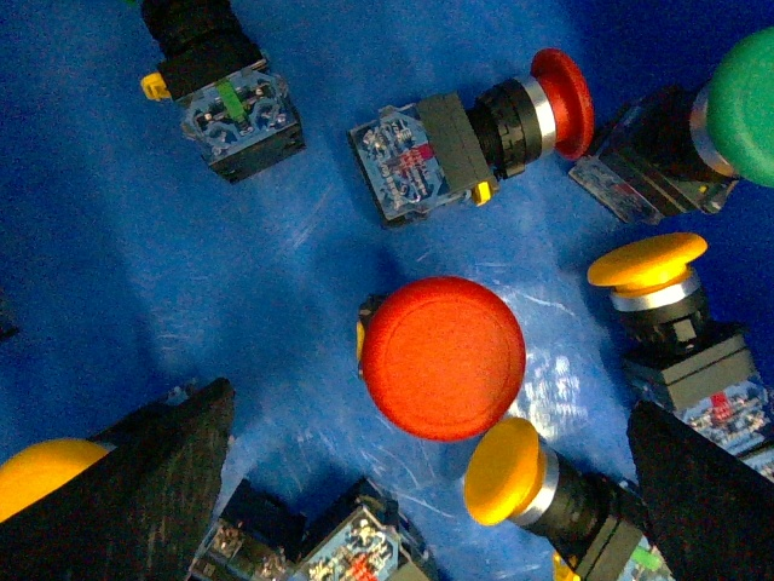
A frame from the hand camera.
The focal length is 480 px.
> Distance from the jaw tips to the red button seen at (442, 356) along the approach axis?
0.8 cm in the pointing direction.
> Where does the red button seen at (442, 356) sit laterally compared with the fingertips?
Should be 0.3 cm right.
